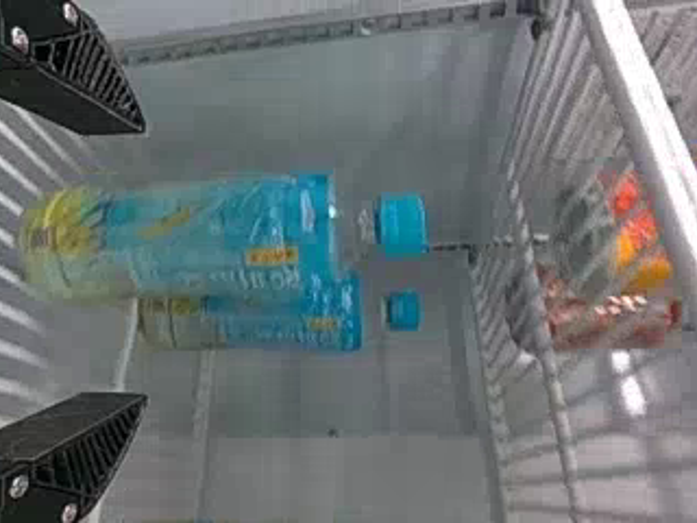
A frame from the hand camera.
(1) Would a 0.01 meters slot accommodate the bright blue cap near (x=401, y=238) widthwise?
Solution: No.
